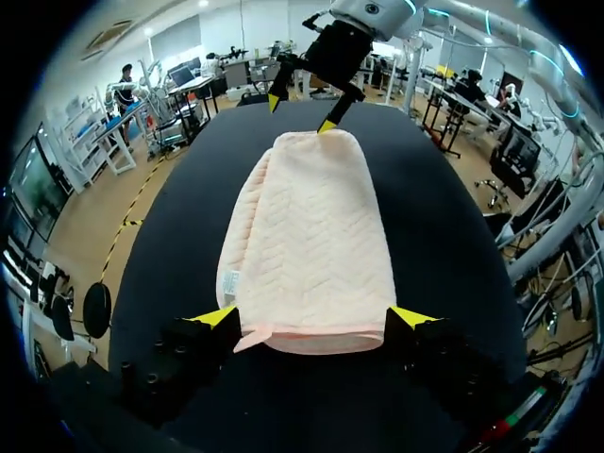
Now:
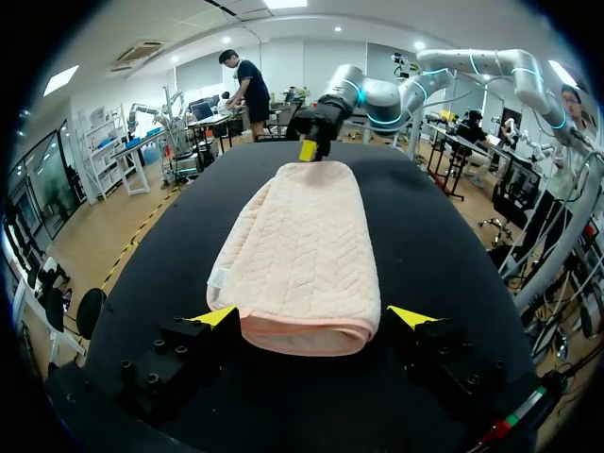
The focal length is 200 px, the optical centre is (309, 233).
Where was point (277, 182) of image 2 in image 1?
[276, 157]
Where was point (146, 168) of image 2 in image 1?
[130, 143]
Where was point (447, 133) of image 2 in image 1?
[445, 90]
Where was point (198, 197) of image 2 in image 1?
[189, 178]
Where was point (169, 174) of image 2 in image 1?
[154, 144]
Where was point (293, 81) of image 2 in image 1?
[277, 35]
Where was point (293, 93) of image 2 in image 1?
[278, 48]
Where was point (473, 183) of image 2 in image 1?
[469, 141]
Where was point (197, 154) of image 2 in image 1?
[181, 120]
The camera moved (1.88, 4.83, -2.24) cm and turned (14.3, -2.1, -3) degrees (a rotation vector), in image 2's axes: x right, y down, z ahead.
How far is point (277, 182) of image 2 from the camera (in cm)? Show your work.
In image 1: (276, 157)
Lens distortion: small
With the camera's turn undone = (276, 157) rotated by (-14.3, 2.1, 3) degrees = (288, 209)
Parallax in y = 209 − 182 = 27 px
Pixels from centre = 209 − 233 = -24 px
Depth = (focal length × move down − pixels from centre × move ahead) / parallax = (200 × 4.83 − (-24) × (-2.24)) / 27 = (966 − 53.76) / 27 = 912.24 / 27 = 33.8 cm
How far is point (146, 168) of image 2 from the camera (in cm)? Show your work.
In image 1: (130, 143)
Lens distortion: too large to triangulate
Depth ≈ 274.5 cm
